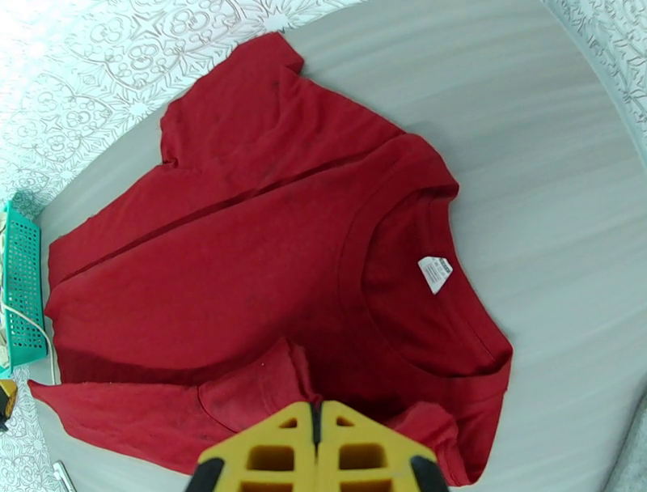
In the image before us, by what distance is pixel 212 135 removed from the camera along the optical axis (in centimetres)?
34.2

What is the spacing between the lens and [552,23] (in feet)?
0.72

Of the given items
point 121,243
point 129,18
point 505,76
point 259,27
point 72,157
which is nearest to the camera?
point 505,76

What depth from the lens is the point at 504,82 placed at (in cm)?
23.8

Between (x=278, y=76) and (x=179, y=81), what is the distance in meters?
0.18

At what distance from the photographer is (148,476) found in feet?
1.05

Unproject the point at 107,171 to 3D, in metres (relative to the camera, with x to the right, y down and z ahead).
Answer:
(-0.329, -0.119, 0.429)

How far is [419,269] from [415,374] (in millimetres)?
77

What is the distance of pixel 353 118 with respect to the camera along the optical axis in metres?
0.28

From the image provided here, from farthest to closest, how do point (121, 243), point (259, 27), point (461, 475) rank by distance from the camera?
point (121, 243) → point (259, 27) → point (461, 475)

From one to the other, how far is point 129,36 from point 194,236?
268 millimetres

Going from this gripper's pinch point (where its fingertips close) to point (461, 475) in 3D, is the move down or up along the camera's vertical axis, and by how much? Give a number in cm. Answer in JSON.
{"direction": "down", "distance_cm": 11.9}

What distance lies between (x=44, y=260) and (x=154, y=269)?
412 millimetres

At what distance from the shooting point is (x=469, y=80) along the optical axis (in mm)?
251

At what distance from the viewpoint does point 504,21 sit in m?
0.24

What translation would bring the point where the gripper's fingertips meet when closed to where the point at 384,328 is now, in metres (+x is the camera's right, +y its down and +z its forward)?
(0.043, 0.009, 0.157)

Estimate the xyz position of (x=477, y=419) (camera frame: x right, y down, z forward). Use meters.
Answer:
(0.113, 0.124, 0.206)

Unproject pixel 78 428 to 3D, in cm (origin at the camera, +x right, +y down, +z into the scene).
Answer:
(-39.2, 28.6, 36.8)

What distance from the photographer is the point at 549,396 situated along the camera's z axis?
192 mm

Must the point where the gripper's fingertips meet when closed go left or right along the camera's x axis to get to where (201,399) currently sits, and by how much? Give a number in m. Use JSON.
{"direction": "left", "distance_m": 0.117}

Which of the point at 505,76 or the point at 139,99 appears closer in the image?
the point at 505,76

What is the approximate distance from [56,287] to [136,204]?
252 millimetres

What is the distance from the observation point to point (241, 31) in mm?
344

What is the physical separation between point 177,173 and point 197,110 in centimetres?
8.5

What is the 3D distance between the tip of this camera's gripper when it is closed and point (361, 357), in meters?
0.17

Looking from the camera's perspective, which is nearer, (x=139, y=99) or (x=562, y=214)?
(x=562, y=214)

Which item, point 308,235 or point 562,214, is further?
point 308,235
